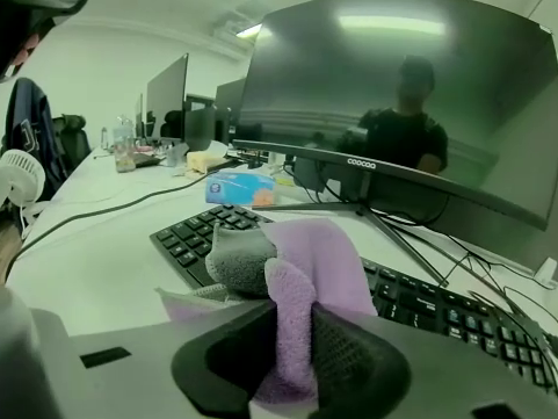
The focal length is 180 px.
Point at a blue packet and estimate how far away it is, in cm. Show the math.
Position in the image: (237, 189)
Edges: (205, 185), (274, 190)
Apparent span = √((274 − 205)² + (190 − 185)²) = 69 px
True span ≈ 13.8 cm
Depth = focal length × true span / apparent span = 180 × 13.8 / 69 = 36.0 cm
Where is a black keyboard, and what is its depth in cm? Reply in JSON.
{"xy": [441, 317], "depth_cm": 10.8}
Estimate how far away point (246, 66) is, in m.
3.55
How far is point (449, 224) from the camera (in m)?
0.30
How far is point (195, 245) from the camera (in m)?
0.17
